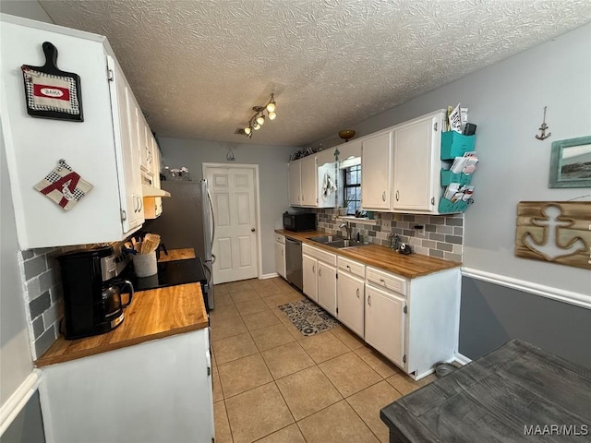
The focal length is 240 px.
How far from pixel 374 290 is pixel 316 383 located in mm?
914

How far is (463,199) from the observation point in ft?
6.42

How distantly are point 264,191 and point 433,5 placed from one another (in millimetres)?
3373

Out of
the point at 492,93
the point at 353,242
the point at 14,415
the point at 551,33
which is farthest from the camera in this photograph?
the point at 353,242

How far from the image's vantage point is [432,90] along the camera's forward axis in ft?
7.26

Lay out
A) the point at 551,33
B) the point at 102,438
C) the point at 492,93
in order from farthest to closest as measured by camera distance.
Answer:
the point at 492,93, the point at 551,33, the point at 102,438

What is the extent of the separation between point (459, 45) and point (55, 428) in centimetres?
292

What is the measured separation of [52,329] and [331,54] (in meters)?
2.13

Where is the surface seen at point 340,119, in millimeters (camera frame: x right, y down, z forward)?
(559, -1273, 2994)

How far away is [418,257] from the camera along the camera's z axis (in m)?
2.30

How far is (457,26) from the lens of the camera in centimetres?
136

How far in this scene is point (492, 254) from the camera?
6.13 ft

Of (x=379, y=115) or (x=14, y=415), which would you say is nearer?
(x=14, y=415)

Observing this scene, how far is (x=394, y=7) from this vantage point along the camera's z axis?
121 centimetres

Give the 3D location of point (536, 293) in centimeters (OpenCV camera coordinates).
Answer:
(164, 49, 163)

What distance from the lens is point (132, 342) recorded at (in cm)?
109

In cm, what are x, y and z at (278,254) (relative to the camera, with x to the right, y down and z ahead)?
(-31, 60, 438)

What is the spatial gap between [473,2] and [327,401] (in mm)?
2587

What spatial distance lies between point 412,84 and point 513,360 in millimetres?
2073

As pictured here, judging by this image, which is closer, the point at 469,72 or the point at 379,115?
the point at 469,72

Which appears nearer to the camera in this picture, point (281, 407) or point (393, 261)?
point (281, 407)

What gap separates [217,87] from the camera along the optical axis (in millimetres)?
2002

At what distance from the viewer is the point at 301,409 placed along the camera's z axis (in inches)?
67.8
